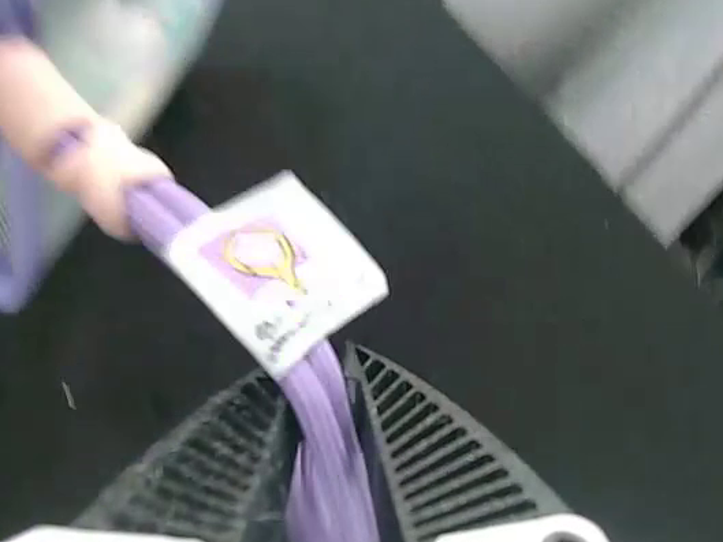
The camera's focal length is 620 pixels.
deeper object, the surface at x=678, y=62 vs the surface at x=346, y=44 ... surface at x=678, y=62
Euclidean the surface at x=499, y=43–the surface at x=548, y=25 (centimetres) ... 5.7
the surface at x=469, y=351 depth estimate (centimetres) ... 34.5
the surface at x=548, y=25 vs the surface at x=196, y=164 depth delta (centimetres) ... 35.1
the surface at x=499, y=43 z distance from camera (centimetres) ... 71.3
the surface at x=171, y=154 z-depth (centimetres) ... 33.4
the surface at x=196, y=164 distance from the surface at x=346, y=44 (centimetres) ... 15.8
